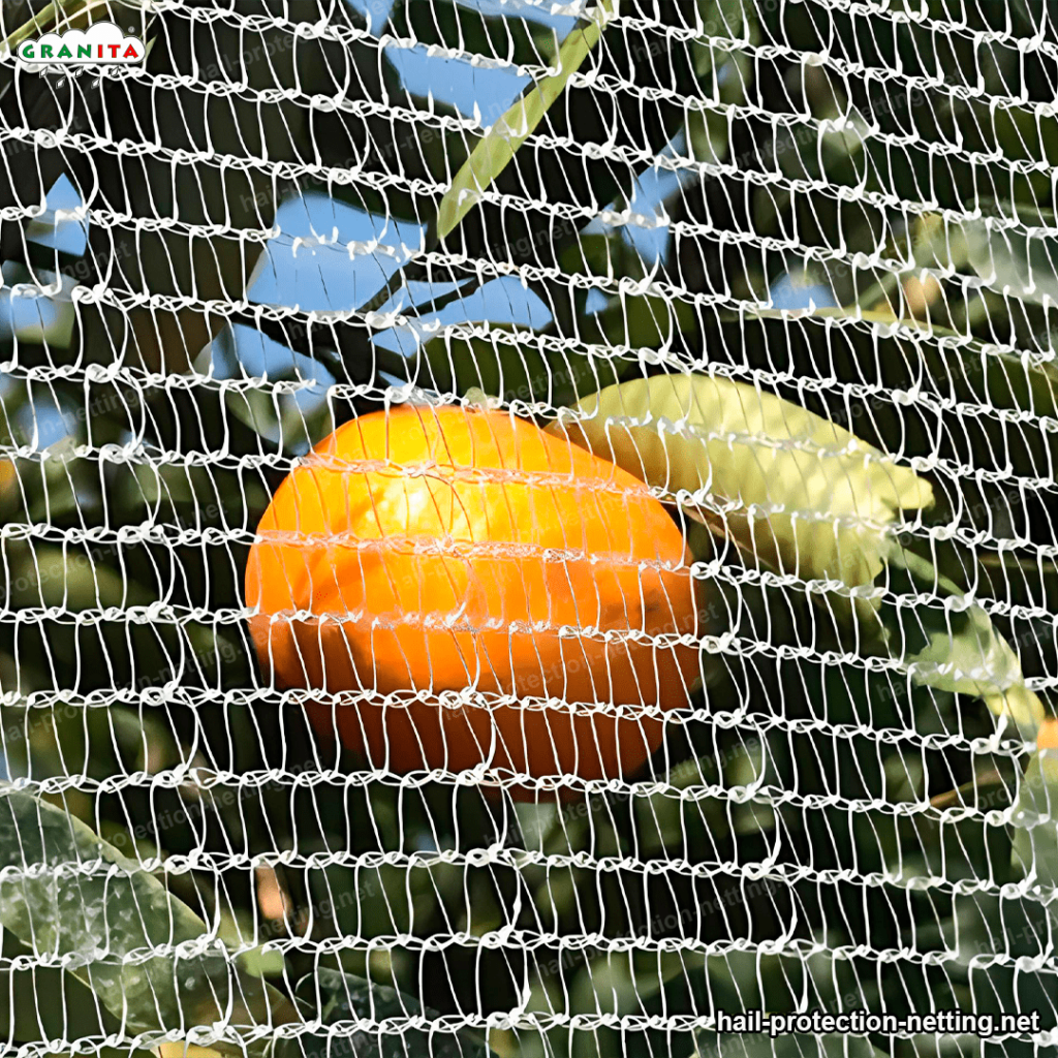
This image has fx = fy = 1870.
Q: What's the depth of the green leaf seen at (754, 469) in this frame? I need it in inches. No need to be exact.
A: 12 in.
Q: What's the depth of pixel (776, 529) in this frame? I need it in inches. No need to be exact.
A: 12 in.
Q: What's the depth of pixel (969, 391) in this frame? I need it in inches. No need to be exact.
A: 13 in.
Q: What's the depth of the orange fruit seen at (474, 599) in this frame? I need it in inches. No need to be exact.
A: 11 in.
Q: What's the depth of pixel (375, 191) in this frame? I need it in inches. No need to be exact.
A: 12 in.
